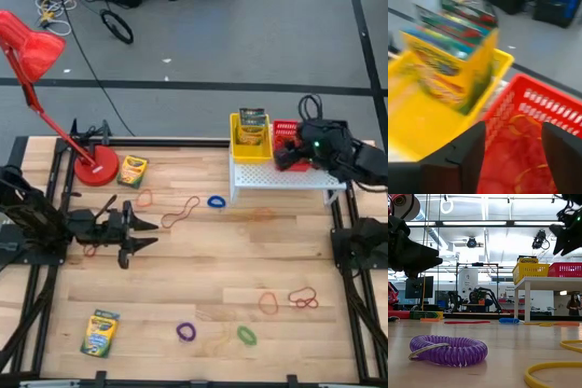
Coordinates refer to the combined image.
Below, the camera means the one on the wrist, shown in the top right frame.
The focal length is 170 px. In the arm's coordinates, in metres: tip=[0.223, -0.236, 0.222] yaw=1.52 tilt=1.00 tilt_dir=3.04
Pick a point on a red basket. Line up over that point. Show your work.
Red basket: at (530, 140)
Where the gripper would land: (502, 169)
Offset right in the image: about 0.034 m
Offset up in the image: about 0.035 m
Image right, in the arm's axes = (cos(yaw), sin(yaw)) = (cos(1.52), sin(1.52)) = (0.051, 0.999)
Image up, in the arm's axes = (-sin(yaw), cos(yaw)) = (-0.999, 0.051)
Move = offset right * image right + offset up * image up = 0.034 * (0.051, 0.999) + 0.035 * (-0.999, 0.051) = (-0.033, 0.036) m
New position = tip + move = (0.223, -0.236) + (-0.033, 0.036) = (0.190, -0.200) m
Length of the move = sqrt((-0.033)^2 + 0.036^2) = 0.049 m
Lined up already (within 0.02 m)? 0.049 >= 0.02, so no
